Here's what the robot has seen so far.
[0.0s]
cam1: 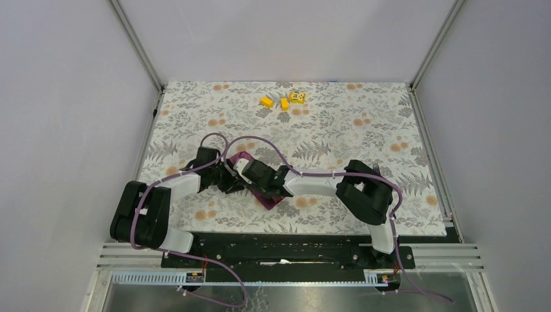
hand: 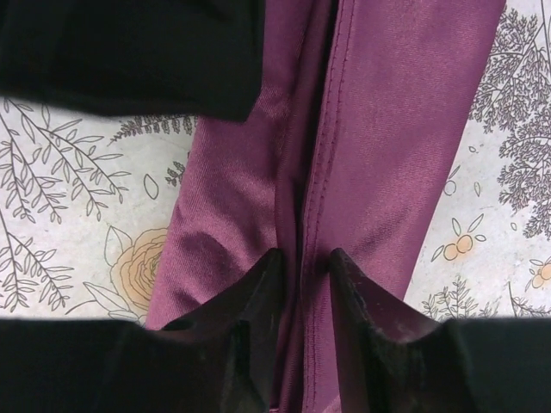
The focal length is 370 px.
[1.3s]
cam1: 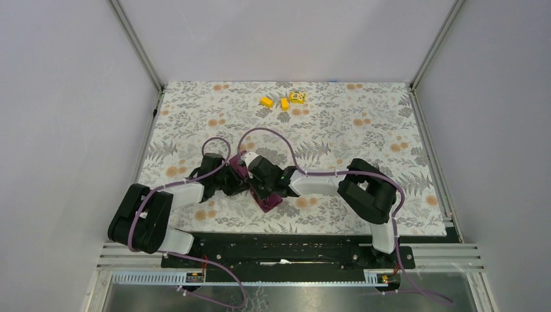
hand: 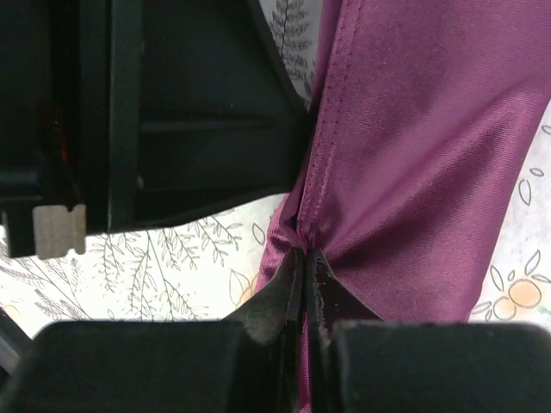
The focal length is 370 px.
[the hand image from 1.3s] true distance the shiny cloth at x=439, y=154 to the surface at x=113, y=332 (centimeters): 13
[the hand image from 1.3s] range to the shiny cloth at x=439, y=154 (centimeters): 13
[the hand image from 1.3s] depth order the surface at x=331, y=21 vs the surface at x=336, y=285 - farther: surface at x=331, y=21
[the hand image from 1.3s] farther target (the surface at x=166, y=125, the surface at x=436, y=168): surface at x=436, y=168
